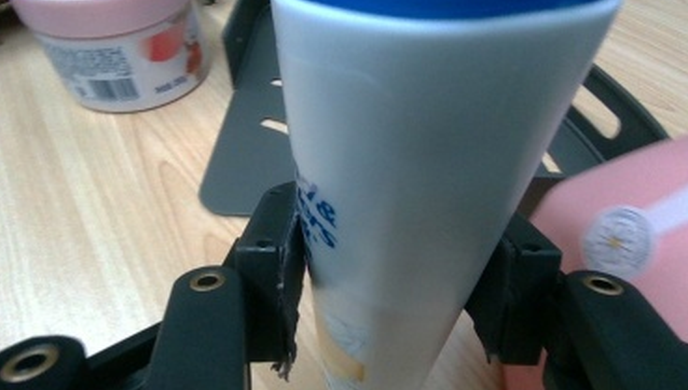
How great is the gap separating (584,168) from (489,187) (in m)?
0.21

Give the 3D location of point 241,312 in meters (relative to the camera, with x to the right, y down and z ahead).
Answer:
(-0.016, 0.018, 0.061)

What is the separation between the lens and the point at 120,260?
184mm

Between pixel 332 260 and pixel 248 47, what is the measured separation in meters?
0.25

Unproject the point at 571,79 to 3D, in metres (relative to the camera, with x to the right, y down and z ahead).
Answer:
(0.026, -0.013, 0.046)

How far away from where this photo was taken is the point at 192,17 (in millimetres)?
240

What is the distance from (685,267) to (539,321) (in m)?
0.04

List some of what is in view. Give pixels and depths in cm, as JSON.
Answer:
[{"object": "pink bottle", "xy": [653, 254], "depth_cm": 9.1}]

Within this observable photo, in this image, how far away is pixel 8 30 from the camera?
304 millimetres

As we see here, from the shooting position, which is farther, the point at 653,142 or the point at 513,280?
the point at 653,142

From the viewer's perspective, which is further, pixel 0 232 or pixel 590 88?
pixel 590 88

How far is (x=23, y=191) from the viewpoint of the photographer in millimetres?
208

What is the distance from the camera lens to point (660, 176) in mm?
96

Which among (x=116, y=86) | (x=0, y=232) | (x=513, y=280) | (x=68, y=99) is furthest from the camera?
(x=68, y=99)

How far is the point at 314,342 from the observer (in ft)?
0.53

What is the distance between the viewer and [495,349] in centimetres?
8.0

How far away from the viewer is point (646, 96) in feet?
0.90

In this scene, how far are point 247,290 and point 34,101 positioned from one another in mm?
264
